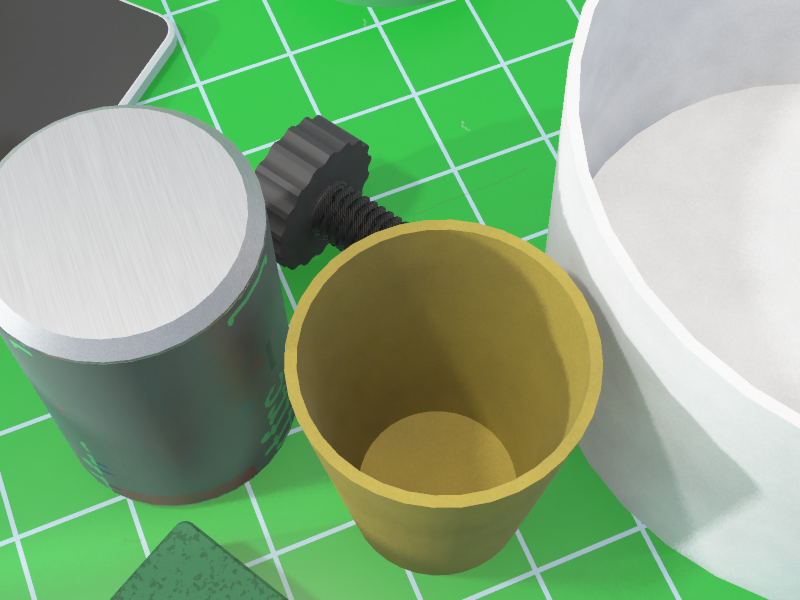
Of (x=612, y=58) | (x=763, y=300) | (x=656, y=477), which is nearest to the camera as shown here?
(x=656, y=477)

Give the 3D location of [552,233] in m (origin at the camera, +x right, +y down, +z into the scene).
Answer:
(0.044, -0.019, 0.376)

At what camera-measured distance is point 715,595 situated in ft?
1.267

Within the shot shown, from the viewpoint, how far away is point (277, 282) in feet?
1.147

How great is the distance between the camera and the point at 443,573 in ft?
1.269

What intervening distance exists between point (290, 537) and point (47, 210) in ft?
0.429

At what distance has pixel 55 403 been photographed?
1.125 feet

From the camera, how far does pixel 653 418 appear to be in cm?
33.8

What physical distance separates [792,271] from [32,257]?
0.810 feet

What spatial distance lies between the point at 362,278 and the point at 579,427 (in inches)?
2.79

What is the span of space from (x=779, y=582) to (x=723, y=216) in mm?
130

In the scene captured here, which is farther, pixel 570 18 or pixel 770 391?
pixel 570 18

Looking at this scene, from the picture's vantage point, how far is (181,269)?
31.3cm

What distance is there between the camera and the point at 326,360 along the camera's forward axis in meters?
0.347

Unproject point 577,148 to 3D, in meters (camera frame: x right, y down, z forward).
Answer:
(0.044, -0.037, 0.322)

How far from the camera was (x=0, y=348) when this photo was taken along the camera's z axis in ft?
1.399

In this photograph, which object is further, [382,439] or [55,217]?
[382,439]
